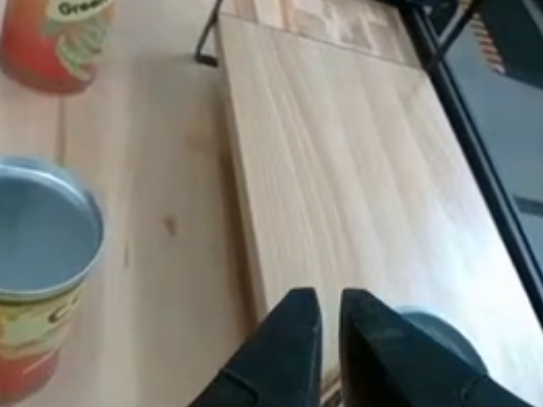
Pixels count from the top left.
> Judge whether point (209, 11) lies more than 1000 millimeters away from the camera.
No.
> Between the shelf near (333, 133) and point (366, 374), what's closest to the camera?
Point (366, 374).
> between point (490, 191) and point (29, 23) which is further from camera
Point (490, 191).
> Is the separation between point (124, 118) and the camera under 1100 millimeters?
Yes.
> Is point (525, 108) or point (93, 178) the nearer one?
Point (93, 178).
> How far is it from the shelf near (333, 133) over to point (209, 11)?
About 196 millimeters.
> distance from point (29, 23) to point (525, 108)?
About 2643 millimeters.
